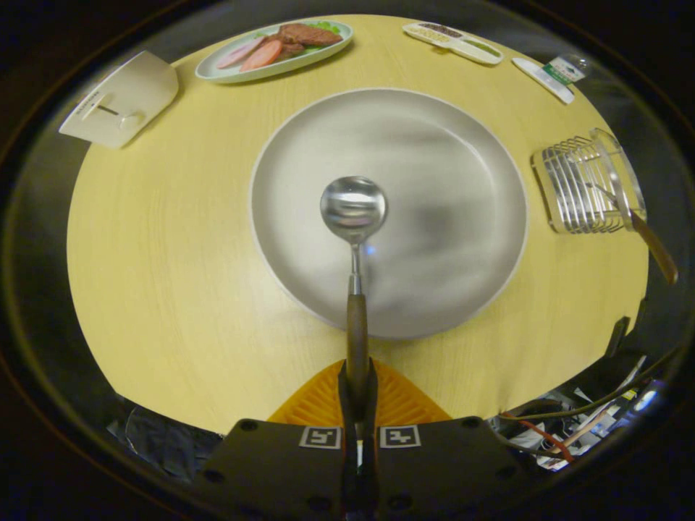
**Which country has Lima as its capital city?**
Peru

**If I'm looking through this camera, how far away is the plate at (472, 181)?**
177 mm

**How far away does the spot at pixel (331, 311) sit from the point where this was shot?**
163 mm

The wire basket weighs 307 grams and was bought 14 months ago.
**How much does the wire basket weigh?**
The wire basket weighs 307 grams.

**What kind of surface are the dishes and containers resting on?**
They are resting on a light, yellowish wood-look tabletop.

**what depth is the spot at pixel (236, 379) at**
190 mm

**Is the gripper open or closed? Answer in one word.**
Closed

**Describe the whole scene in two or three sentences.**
A gripper holds a metal spoon with a dark handle over a large, pale round pan or dish on a light wood-look table. Around it are an oval plate of what looks like meat and greens, a small divided dish, a white container and a wire basket with a brown-handled utensil in it. Cables and other clutter can be seen past the table's edge.

